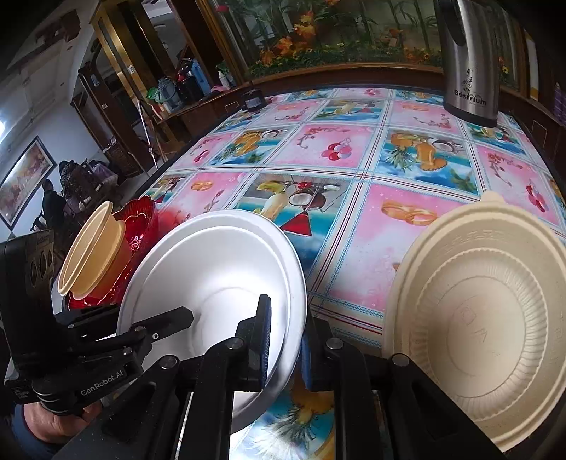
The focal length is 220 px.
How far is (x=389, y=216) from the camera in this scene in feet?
0.57

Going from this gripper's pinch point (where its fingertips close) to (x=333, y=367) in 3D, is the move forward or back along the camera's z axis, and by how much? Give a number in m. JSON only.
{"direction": "back", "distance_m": 0.060}

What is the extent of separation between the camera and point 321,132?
306mm

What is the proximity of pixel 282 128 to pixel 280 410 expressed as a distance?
0.41 metres

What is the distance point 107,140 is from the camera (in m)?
2.94

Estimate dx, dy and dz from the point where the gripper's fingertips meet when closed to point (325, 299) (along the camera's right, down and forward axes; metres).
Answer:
(0.032, 0.003, 0.022)

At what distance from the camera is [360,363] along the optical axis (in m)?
0.07

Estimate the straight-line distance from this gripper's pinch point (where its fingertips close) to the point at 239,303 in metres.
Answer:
0.05

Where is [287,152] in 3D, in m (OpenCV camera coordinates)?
(0.011, -0.133, 0.298)

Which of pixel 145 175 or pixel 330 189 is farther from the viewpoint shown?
pixel 145 175

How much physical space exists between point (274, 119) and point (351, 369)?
1.542ft

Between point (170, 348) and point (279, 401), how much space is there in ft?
0.33

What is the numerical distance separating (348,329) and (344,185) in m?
0.15

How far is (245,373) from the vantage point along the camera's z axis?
0.07 meters

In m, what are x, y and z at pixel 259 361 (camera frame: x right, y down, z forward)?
(-0.008, 0.043, 0.072)

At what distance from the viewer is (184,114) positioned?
4.645 ft

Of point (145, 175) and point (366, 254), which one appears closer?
point (366, 254)

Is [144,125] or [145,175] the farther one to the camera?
[145,175]

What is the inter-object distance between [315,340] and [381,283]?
86mm

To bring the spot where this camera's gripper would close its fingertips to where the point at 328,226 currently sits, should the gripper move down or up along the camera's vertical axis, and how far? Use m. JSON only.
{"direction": "up", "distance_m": 0.052}

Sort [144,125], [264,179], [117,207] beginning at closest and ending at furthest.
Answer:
[264,179] < [144,125] < [117,207]

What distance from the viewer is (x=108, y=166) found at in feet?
9.69

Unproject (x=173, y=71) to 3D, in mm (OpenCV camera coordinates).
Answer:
(-1008, -1639, 1380)

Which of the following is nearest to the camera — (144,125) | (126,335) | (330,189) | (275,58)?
(126,335)

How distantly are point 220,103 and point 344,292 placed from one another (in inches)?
62.35

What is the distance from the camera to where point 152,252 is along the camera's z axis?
158 millimetres

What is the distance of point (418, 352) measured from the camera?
103mm
